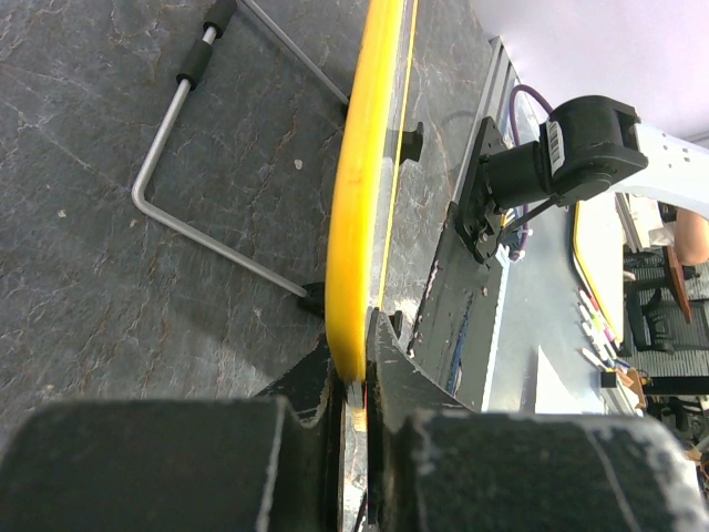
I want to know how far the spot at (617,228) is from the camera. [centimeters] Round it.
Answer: 103 cm
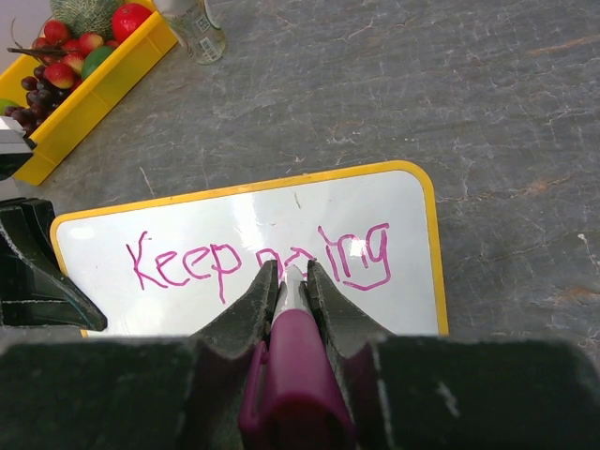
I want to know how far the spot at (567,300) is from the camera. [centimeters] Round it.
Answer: 29 cm
